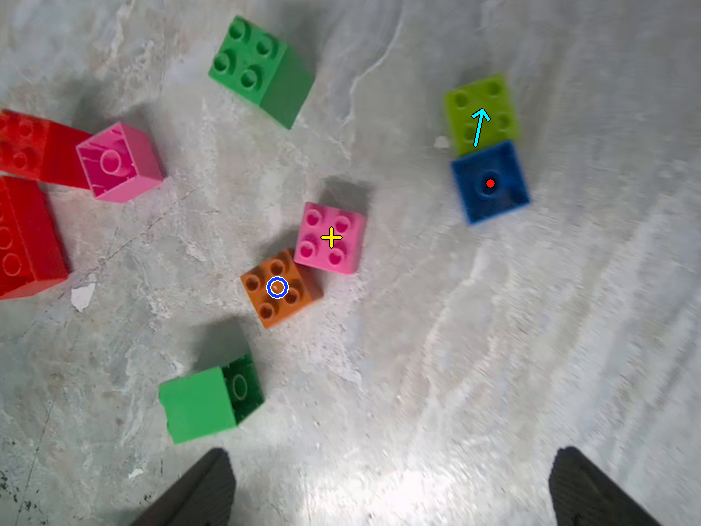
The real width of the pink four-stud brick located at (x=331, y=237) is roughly 35 millimetres.
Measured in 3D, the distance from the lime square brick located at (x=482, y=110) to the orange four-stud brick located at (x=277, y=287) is 139 millimetres.
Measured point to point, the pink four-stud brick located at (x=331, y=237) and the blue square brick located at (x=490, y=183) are 87 millimetres apart.
